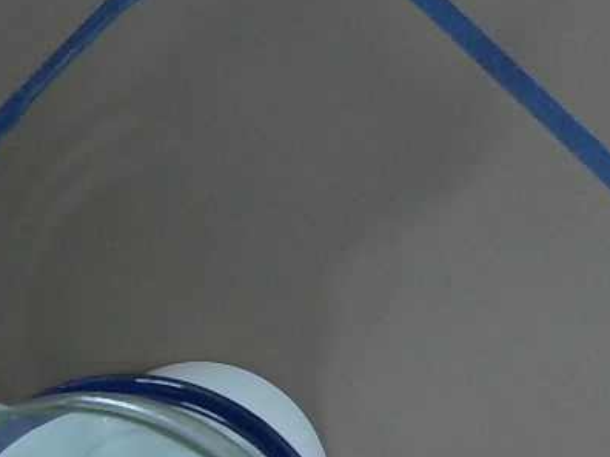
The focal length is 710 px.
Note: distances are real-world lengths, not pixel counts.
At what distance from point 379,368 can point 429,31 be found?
12.8 centimetres

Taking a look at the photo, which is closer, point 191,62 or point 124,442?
point 124,442

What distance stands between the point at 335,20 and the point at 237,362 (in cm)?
13.5

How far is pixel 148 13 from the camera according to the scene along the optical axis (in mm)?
281

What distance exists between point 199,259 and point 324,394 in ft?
0.229

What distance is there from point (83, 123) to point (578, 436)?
0.220 m

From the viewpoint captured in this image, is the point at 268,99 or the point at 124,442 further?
the point at 268,99

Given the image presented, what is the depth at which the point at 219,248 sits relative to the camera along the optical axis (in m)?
0.273

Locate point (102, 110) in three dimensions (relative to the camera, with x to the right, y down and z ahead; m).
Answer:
(-0.079, -0.046, 0.279)

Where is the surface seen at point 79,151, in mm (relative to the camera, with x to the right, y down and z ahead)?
(-88, -30, 279)

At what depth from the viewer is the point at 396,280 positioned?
0.268 m

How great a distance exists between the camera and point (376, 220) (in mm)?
270

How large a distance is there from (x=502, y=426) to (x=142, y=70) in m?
0.192

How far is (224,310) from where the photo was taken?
0.271 metres

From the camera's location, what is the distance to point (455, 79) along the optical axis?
0.896ft

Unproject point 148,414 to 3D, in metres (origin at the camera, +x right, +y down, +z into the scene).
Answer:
(-0.040, 0.048, 0.179)

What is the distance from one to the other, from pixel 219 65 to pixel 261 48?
17 mm

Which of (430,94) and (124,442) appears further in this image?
(430,94)

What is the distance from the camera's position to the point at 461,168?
0.270 metres

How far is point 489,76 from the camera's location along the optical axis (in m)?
0.273

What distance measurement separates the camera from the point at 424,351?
265mm
